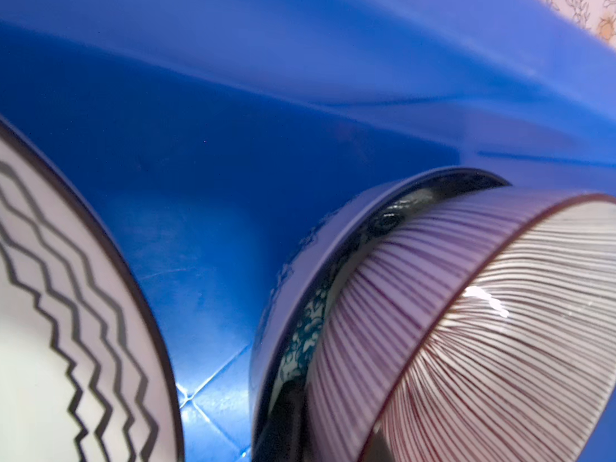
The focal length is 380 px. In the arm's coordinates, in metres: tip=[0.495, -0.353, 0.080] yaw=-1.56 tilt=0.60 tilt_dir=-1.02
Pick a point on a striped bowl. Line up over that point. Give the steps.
Striped bowl: at (483, 425)
Spot straight below the gripper: (241, 303)
Error right in the picture: about 0.060 m
Error up in the picture: about -0.029 m
Picture right, in the arm's axes = (cos(yaw), sin(yaw)) = (cos(-1.56), sin(-1.56)) = (0.011, -1.000)
Picture up, in the arm's axes = (-sin(yaw), cos(yaw)) = (1.000, 0.011)
Move = error right * picture right + error up * picture up = 0.060 * (0.011, -1.000) + (-0.029) * (1.000, 0.011) = (-0.028, -0.060) m
New position = tip + move = (0.495, -0.353) + (-0.028, -0.060) = (0.467, -0.413) m
Distance to move = sqrt((-0.028)^2 + (-0.060)^2) = 0.066 m
Already lined up (within 0.02 m)? 0.066 >= 0.02, so no
